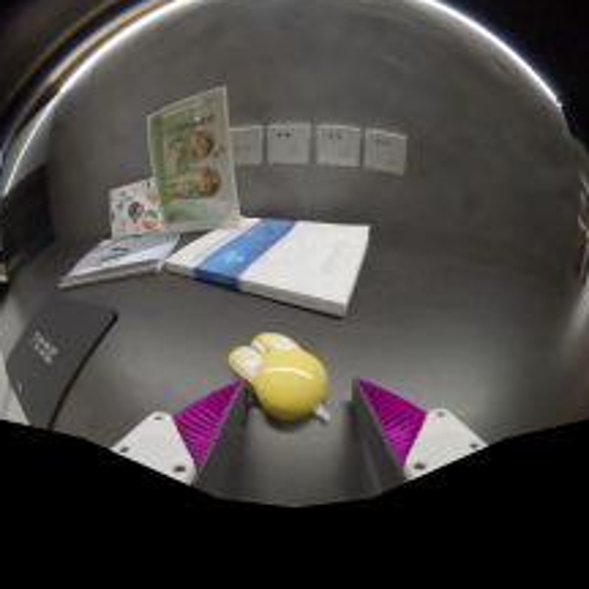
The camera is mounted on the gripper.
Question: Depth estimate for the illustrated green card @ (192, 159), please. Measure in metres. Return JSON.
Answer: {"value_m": 0.402}

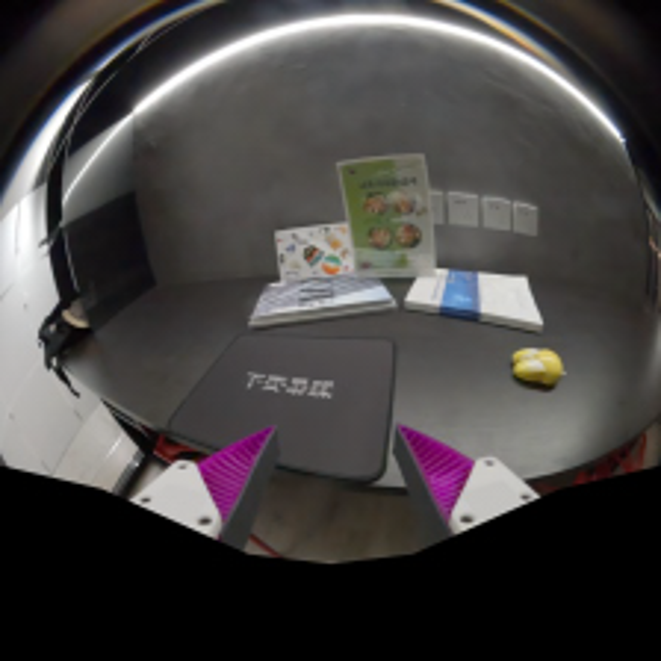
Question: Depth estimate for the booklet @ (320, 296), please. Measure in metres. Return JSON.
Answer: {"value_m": 0.589}

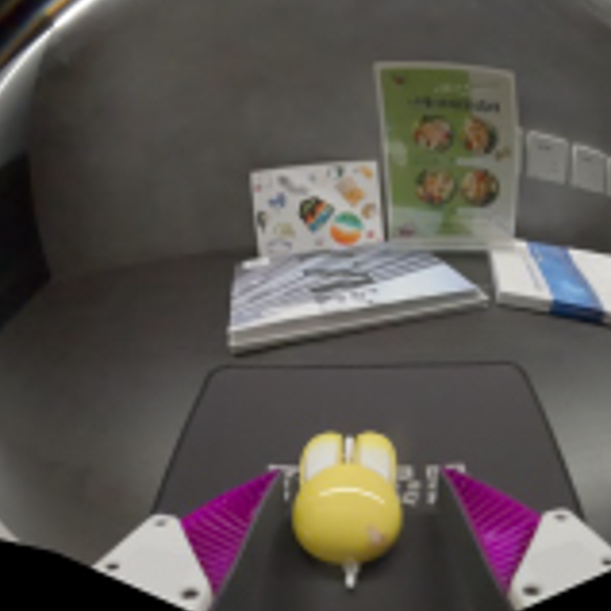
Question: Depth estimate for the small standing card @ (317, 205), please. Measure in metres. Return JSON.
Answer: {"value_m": 0.546}

